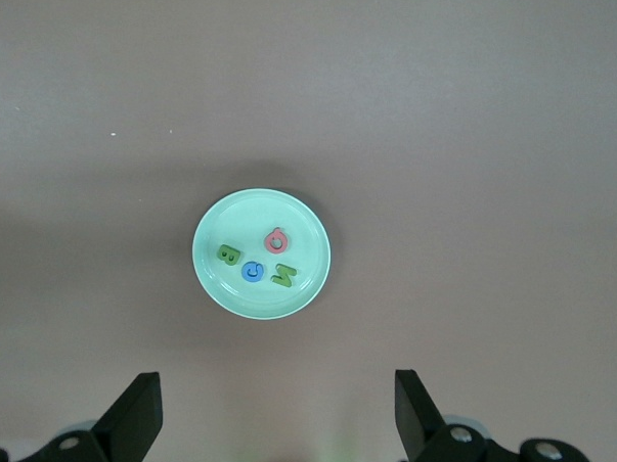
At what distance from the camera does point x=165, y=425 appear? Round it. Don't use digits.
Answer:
sixty-seven centimetres
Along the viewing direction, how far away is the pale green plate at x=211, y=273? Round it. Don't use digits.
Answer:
fifty-nine centimetres
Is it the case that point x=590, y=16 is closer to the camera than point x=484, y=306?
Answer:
yes
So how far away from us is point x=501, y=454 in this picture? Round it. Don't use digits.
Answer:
ten centimetres
